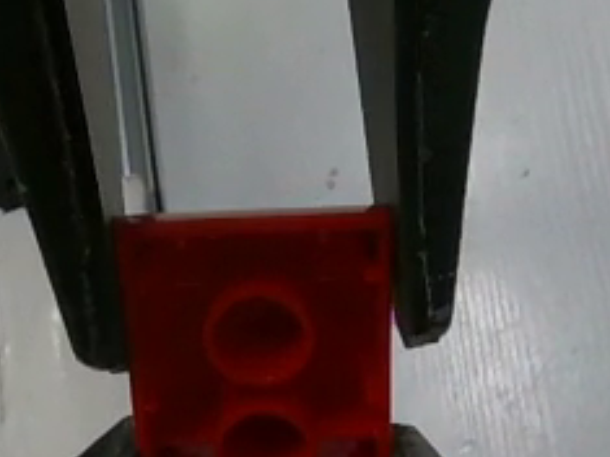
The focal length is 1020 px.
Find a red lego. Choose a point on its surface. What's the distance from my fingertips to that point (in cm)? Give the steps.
Where the fingertips would meet: pixel (269, 443), depth ≈ 14.9 cm
Red lego: pixel (253, 310), depth ≈ 12.2 cm
Ahead = object depth - fingertip depth = 12.2 - 14.9 = -2.7 cm
Right of the fingertips ≈ -0.1 cm
Down from the fingertips ≈ -1.9 cm
Total distance = √(ahead² + right² + down²) = √((-2.7)² + (-0.1)² + (-1.9)²) = 3.3 cm
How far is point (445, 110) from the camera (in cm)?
10.5
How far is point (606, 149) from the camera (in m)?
0.386
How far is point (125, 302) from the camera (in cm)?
12.0
